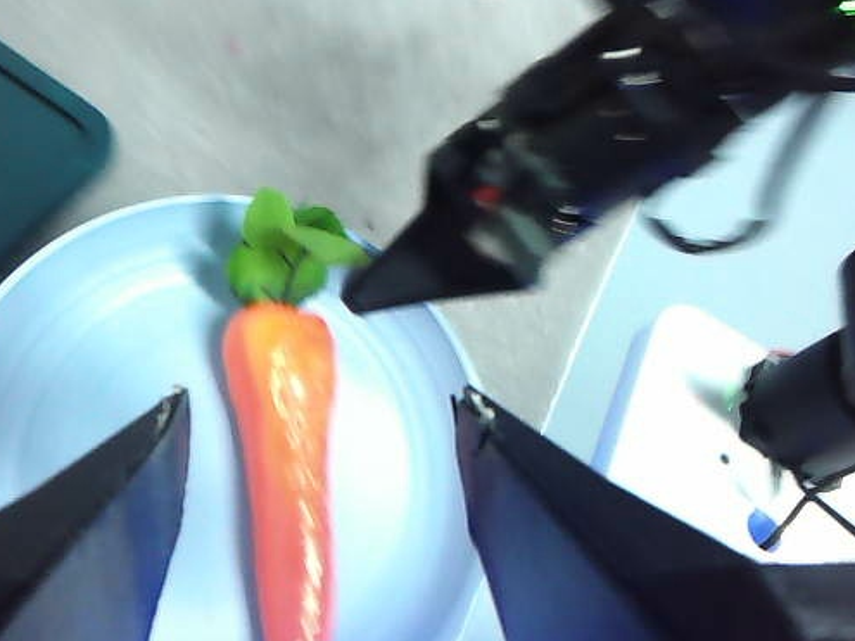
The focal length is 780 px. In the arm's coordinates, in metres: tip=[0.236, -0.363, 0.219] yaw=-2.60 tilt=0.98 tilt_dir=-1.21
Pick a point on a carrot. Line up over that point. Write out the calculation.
Carrot: at (280, 351)
Going straight down, the gripper lands at: (187, 622)
Error right in the image ≈ 0.020 m
Error up in the image ≈ 0.087 m
Image right, in the arm's axes = (cos(yaw), sin(yaw)) = (cos(-2.60), sin(-2.60)) = (-0.857, -0.516)
Image up, in the arm's axes = (-sin(yaw), cos(yaw)) = (0.516, -0.857)
Move = error right · image right + error up · image up = 0.020 · (-0.857, -0.516) + 0.087 · (0.516, -0.857) = (0.028, -0.085) m
New position = tip + move = (0.236, -0.363) + (0.028, -0.085) = (0.264, -0.448) m
Length of the move = √(0.028² + (-0.085)²) = 0.089 m
Already lined up (within 0.02 m)? 0.089 ≥ 0.02, so no
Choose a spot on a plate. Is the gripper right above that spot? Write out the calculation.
Plate: at (114, 315)
Going straight down, the gripper lands at: (187, 622)
Error right in the image ≈ -0.045 m
Error up in the image ≈ 0.119 m
Image right, in the arm's axes = (cos(yaw), sin(yaw)) = (cos(-2.60), sin(-2.60)) = (-0.857, -0.516)
Image up, in the arm's axes = (-sin(yaw), cos(yaw)) = (0.516, -0.857)
Move = error right · image right + error up · image up = -0.045 · (-0.857, -0.516) + 0.119 · (0.516, -0.857) = (0.100, -0.079) m
New position = tip + move = (0.236, -0.363) + (0.100, -0.079) = (0.336, -0.442) m
Length of the move = √(0.100² + (-0.079)²) = 0.127 m
Lined up (within 0.02 m)? 0.127 ≥ 0.02, so no
